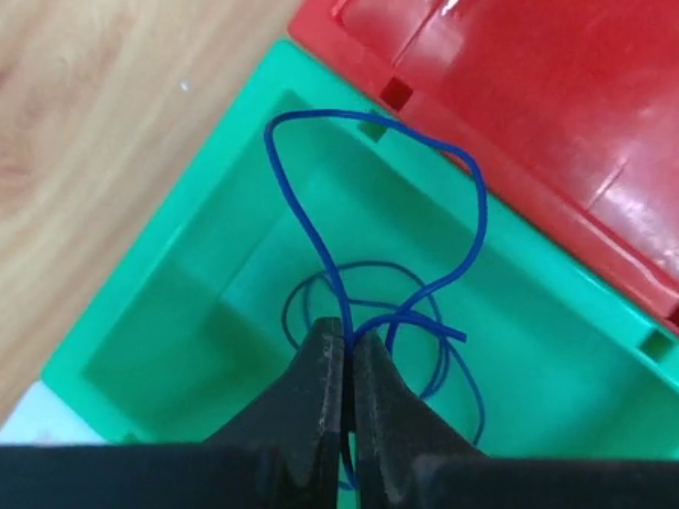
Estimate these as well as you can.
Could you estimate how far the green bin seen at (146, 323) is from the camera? 7.8 inches
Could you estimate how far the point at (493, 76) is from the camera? 9.2 inches
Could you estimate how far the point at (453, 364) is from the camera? 9.5 inches
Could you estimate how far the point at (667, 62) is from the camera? 8.8 inches
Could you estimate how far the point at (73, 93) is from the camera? 10.7 inches
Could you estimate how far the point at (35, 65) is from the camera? 10.8 inches
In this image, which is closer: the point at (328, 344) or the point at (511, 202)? The point at (328, 344)
